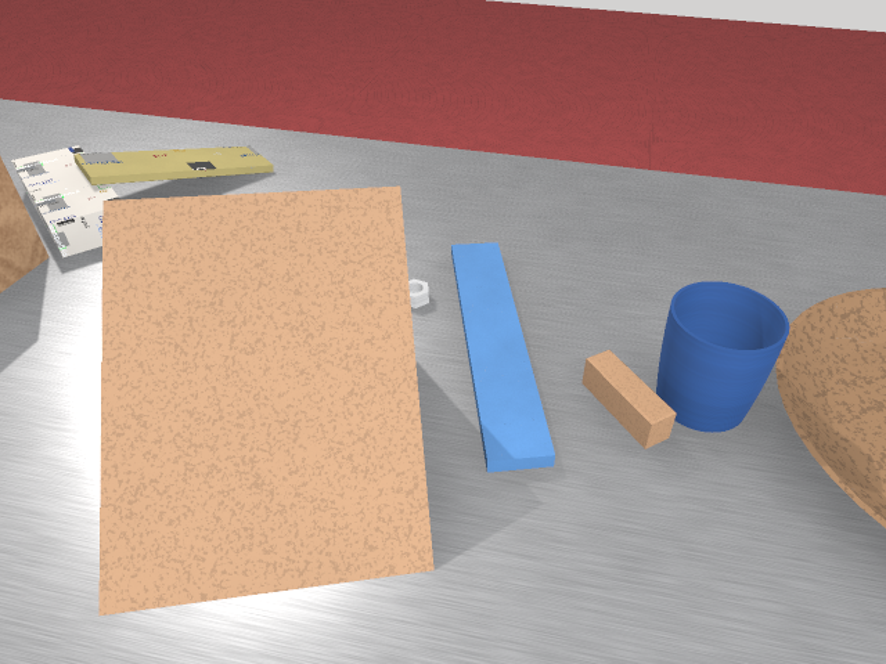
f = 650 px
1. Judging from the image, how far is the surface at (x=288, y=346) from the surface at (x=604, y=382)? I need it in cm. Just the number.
15
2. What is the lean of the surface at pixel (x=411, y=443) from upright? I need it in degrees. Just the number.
52
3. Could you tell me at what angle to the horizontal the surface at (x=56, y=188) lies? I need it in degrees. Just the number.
0
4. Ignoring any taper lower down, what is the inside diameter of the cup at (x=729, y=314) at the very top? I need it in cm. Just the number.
5
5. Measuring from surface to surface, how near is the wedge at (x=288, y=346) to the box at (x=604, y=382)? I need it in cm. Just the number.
9
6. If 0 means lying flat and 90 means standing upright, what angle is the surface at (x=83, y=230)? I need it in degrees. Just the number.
90
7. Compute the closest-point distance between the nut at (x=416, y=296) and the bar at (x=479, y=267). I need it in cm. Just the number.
2
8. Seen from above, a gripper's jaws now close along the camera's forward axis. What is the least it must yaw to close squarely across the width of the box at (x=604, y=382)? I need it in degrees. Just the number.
64
